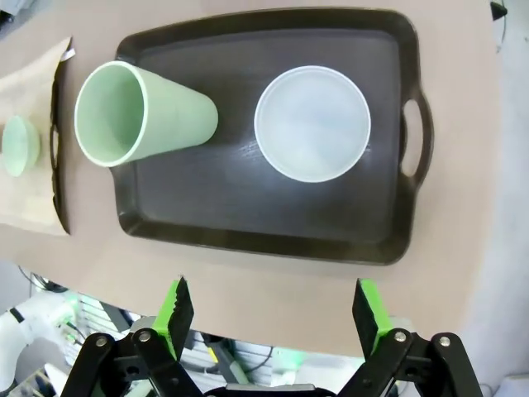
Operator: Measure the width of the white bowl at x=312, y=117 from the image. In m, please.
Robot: Somewhere near 0.114 meters.
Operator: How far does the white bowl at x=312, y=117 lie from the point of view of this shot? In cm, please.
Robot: The depth is 32.4 centimeters.
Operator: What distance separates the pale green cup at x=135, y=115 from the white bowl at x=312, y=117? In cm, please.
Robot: Around 19.6 centimeters, point to point.
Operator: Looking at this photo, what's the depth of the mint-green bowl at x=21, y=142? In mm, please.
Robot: About 417 millimeters.
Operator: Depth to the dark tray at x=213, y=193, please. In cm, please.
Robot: I'd say 38.3 centimeters.
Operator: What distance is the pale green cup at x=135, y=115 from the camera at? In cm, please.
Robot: Estimated at 29.4 centimeters.
